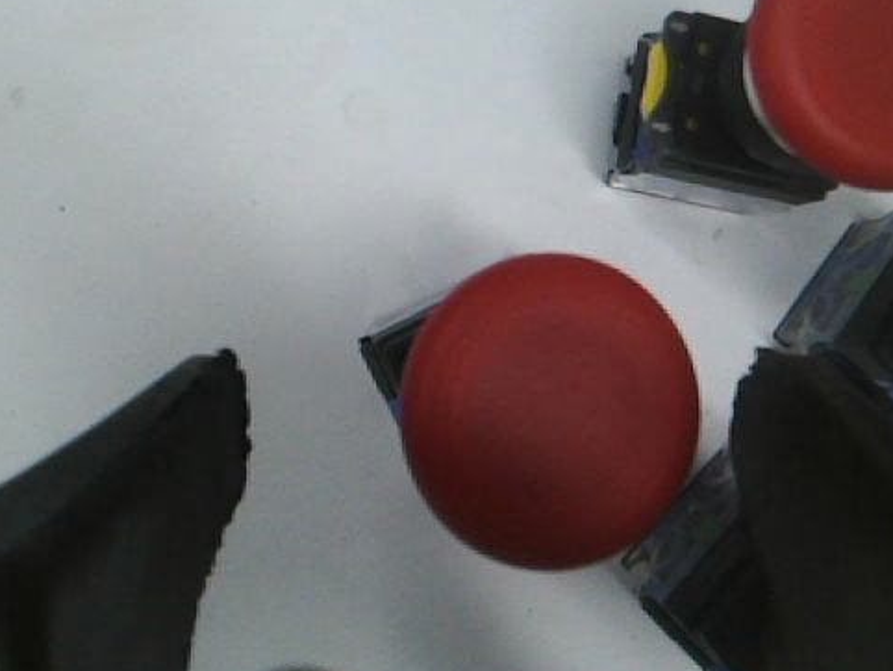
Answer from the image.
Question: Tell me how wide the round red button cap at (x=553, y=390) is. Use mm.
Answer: 37 mm

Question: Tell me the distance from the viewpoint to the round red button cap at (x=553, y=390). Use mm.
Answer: 112 mm

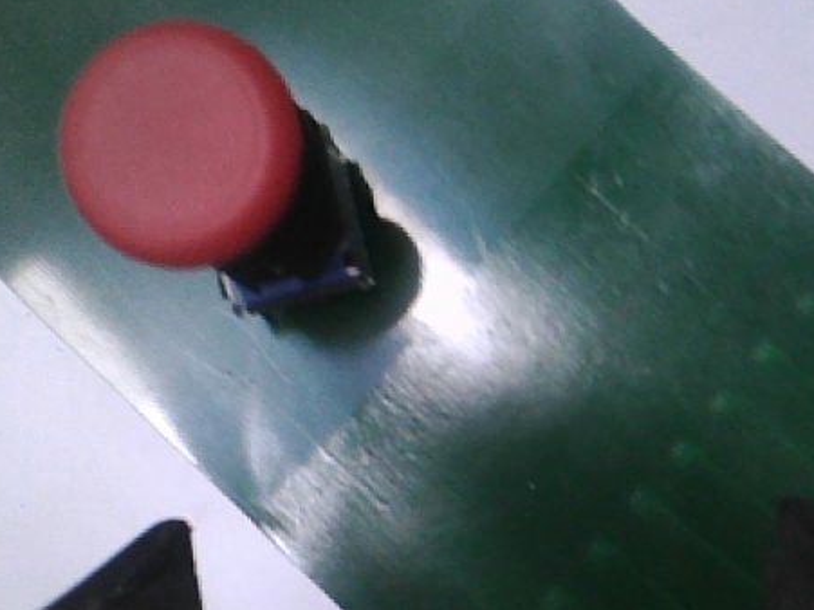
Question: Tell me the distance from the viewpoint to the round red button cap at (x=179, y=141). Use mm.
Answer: 125 mm

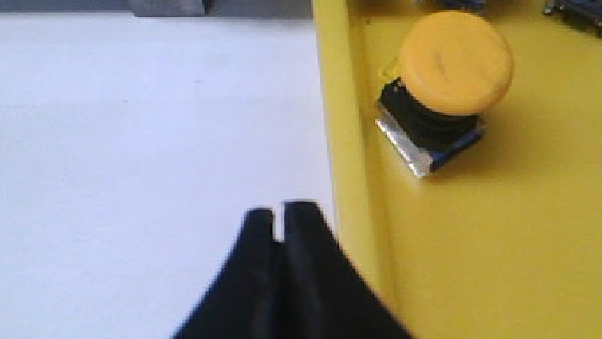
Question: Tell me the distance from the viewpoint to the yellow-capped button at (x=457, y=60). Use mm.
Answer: 237 mm

